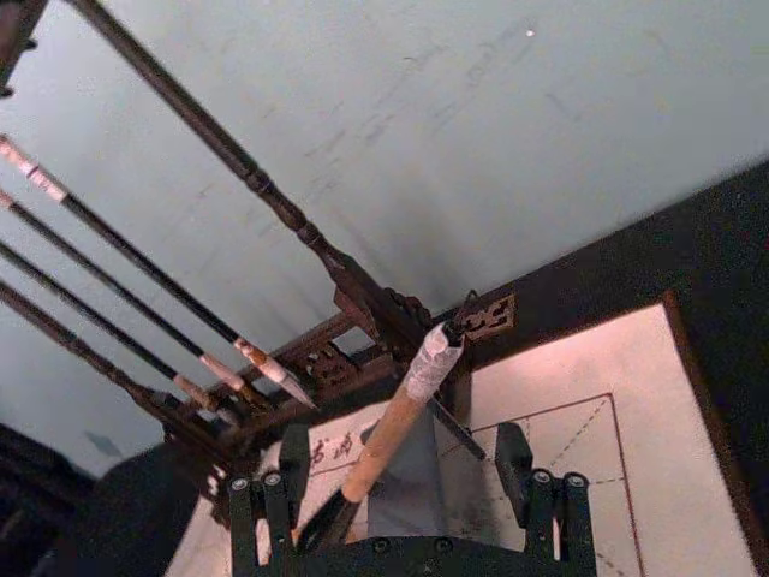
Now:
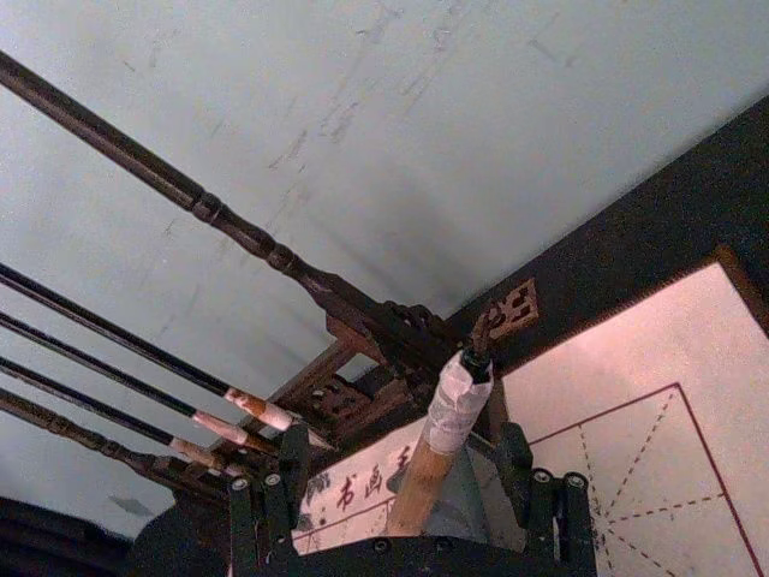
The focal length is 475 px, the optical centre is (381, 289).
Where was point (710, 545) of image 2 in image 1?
[605, 513]
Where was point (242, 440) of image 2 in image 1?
[238, 386]
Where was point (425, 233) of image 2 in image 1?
[429, 238]
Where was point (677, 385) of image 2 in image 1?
[609, 394]
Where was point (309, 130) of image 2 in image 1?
[347, 130]
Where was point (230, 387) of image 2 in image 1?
[239, 336]
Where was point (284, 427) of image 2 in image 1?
[278, 381]
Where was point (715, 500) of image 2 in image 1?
[616, 482]
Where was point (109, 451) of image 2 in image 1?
[116, 377]
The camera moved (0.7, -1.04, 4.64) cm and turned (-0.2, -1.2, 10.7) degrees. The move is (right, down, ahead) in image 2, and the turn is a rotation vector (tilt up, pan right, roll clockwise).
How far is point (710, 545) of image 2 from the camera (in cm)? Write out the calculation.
Match in image 1: (605, 513)
Lens distortion: small
With the camera's turn undone = (605, 513) rotated by (0.2, 1.2, -10.7) degrees = (655, 467)
Parallax in y = 467 - 545 = -78 px
Pixels from centre = 467 - 289 = 178 px
Depth = (focal length * move down - pixels from centre * move ahead) / parallax = (475 * (-1.04) - 178 * 4.64) / (-78) = (-494 - 825.92) / (-78) = -1319.92 / (-78) = 16.9 cm
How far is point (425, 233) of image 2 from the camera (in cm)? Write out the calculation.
Match in image 1: (429, 238)
Lens distortion: small
With the camera's turn undone = (429, 238) rotated by (0.2, 1.2, -10.7) degrees = (429, 227)
Parallax in y = 227 - 233 = -6 px, too small to triangulate
Estimated depth: about 35.3 cm
